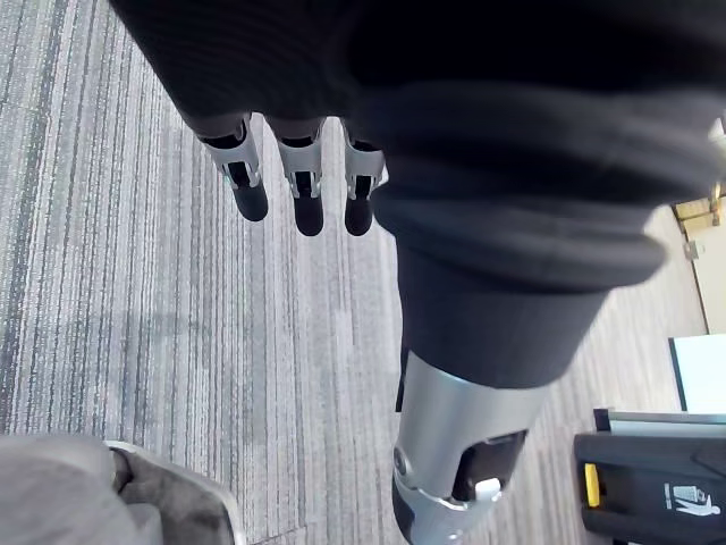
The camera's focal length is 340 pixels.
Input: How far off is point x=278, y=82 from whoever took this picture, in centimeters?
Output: About 6.6 centimeters
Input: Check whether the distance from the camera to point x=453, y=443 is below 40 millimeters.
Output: No
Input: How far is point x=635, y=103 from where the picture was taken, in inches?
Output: About 1.8 inches
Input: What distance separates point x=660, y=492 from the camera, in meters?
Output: About 0.933 meters
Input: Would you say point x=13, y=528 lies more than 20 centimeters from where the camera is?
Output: No
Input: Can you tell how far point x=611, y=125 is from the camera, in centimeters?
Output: About 4.6 centimeters
